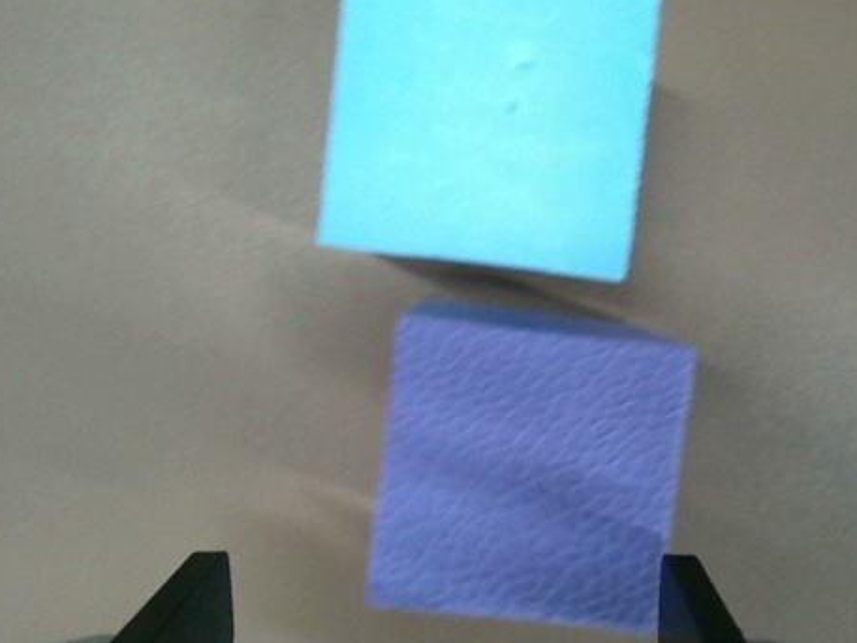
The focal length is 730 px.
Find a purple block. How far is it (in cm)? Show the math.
Location: (536, 425)
Endpoints: (386, 450), (676, 484)
Apparent span = √((676 - 386)² + (484 - 450)²) = 292 px
True span ≈ 6.0 cm
Depth = focal length · true span / apparent span = 730 · 6.0 / 292 = 15.0 cm
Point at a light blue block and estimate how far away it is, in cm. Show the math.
Location: (491, 100)
Endpoints: (334, 92), (645, 129)
Apparent span = √((645 - 334)² + (129 - 92)²) = 313 px
True span ≈ 6.0 cm
Depth = focal length · true span / apparent span = 730 · 6.0 / 313 = 14.0 cm
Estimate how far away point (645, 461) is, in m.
0.149
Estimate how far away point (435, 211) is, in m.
0.142
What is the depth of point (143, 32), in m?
0.192
